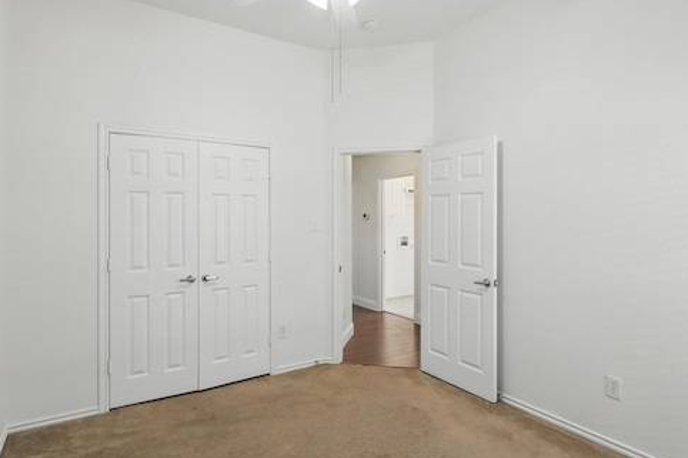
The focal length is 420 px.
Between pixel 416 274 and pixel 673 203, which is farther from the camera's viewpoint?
pixel 416 274

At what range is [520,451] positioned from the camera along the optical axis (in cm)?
246

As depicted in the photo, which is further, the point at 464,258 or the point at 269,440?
the point at 464,258

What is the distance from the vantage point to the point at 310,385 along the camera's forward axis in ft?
11.5

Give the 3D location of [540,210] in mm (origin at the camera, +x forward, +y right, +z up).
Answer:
(2932, 1391, 133)

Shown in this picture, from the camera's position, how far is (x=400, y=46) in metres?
3.85

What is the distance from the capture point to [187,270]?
3392mm

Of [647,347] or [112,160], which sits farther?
[112,160]

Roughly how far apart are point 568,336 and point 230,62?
3.32m

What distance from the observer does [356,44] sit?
387 cm

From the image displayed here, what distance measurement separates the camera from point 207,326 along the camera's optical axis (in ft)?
11.4

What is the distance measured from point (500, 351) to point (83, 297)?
3.05m

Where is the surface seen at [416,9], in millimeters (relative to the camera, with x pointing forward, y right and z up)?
(3204, 558, 1689)

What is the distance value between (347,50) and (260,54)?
818mm

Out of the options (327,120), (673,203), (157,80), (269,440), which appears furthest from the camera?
(327,120)

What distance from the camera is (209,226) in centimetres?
348

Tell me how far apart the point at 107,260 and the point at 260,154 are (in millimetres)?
1435

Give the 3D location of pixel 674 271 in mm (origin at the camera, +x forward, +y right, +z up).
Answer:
(2198, 1776, -229)

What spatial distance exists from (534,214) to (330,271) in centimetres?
191

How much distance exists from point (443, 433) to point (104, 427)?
2206 millimetres

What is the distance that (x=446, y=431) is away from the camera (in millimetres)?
2706

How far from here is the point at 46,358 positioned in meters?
2.92

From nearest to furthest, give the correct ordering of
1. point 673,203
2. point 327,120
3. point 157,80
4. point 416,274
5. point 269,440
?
point 673,203 → point 269,440 → point 157,80 → point 327,120 → point 416,274
